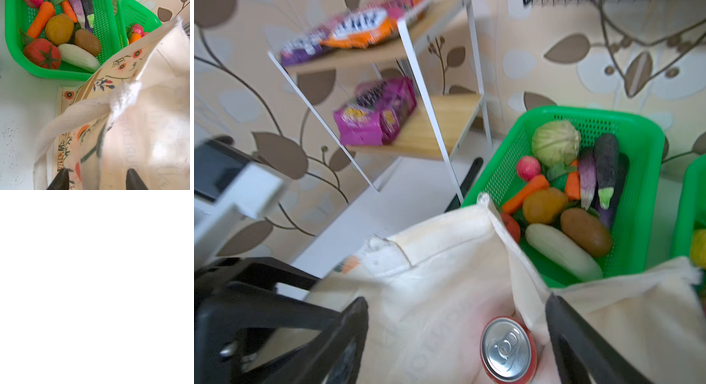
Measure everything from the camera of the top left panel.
left-right and up-down from the tool axis to the potato at (87, 42) (mm; use signs: + is right and up):
-25, 63
axial distance tip to the potato at (87, 42) (mm):
330
